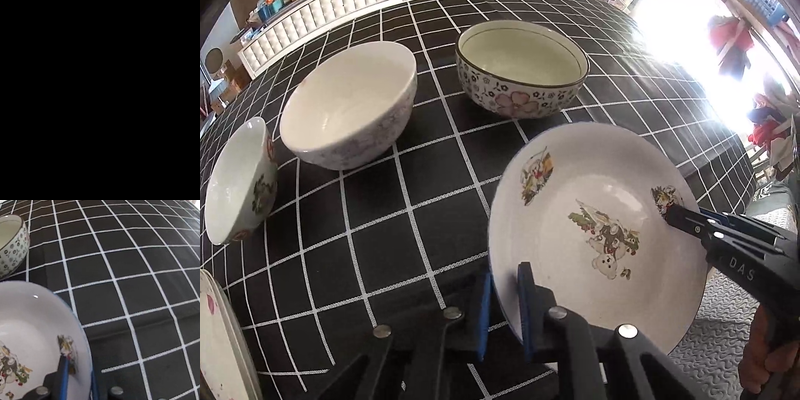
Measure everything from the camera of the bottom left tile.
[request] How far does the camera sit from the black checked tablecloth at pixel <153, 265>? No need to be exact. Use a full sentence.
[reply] Seen from the camera, the black checked tablecloth at pixel <153, 265> lies at a depth of 19 cm.
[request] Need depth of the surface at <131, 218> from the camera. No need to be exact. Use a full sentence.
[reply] Along the camera's viewing axis, the surface at <131, 218> is 25 cm out.
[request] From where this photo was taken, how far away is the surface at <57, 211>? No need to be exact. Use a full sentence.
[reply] The z-distance from the camera to the surface at <57, 211> is 26 cm.
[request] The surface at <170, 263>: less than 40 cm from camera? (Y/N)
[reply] Y.
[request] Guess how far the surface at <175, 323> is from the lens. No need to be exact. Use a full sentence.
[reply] The distance between the lens and the surface at <175, 323> is 15 cm.
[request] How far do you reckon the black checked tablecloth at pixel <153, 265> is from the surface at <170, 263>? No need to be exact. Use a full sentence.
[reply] The vector from the black checked tablecloth at pixel <153, 265> to the surface at <170, 263> has a length of 3 cm.
